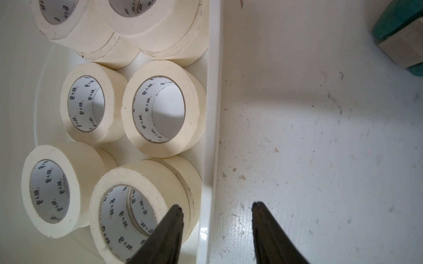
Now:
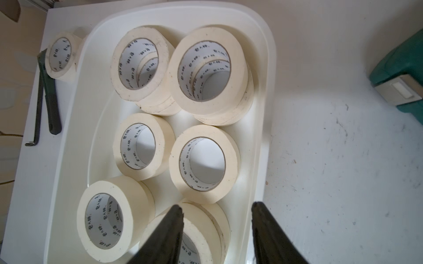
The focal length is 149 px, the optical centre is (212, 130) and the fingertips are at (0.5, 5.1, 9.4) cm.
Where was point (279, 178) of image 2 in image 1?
[258, 172]
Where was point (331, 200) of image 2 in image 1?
[321, 195]
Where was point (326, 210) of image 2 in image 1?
[315, 207]
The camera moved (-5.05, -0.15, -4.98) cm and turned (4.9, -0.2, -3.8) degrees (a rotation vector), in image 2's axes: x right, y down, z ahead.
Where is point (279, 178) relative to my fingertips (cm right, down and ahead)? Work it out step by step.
Match in image 1: (258, 172)
Lens distortion: small
Corrected for the turn = (258, 172) rotated by (-4.9, 0.2, 3.8) degrees = (257, 189)
Shift in x = 257 − 279 = -22 px
Pixels from centre = 257 − 212 = 45 px
Depth = (focal length × move right − pixels from centre × move ahead) ÷ shift = (149 × (-5.05) − 45 × (-4.98)) ÷ (-22) = (-752.45 − (-224.1)) ÷ (-22) = -528.35 ÷ (-22) = 24.0 cm
Right of the camera ≈ 10.8 cm
Down from the camera ≈ 7.4 cm
From the fingertips = (right, down, depth) − fingertips = (10.8, 7.4, 24.0) − (0.5, 5.1, 9.4) = (10.3, 2.3, 14.6) cm
If I closed now, would that point be between the fingertips? no
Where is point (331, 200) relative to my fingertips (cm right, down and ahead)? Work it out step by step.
Match in image 1: (321, 195)
Lens distortion: small
Corrected for the turn = (321, 195) rotated by (-4.9, 0.2, 3.8) degrees = (322, 219)
Shift in y = 219 − 200 = 19 px
Pixels from centre = 219 − 130 = 89 px
Depth = (focal length × move down − pixels from centre × move ahead) ÷ shift = (149 × (-0.15) − 89 × (-4.98)) ÷ 19 = (-22.35 − (-443.22)) ÷ 19 = 420.87 ÷ 19 = 22.2 cm
Right of the camera ≈ 17.8 cm
Down from the camera ≈ 9.9 cm
From the fingertips = (right, down, depth) − fingertips = (17.8, 9.9, 22.2) − (0.5, 5.1, 9.4) = (17.3, 4.8, 12.8) cm
If I closed now, would that point be between the fingertips? no
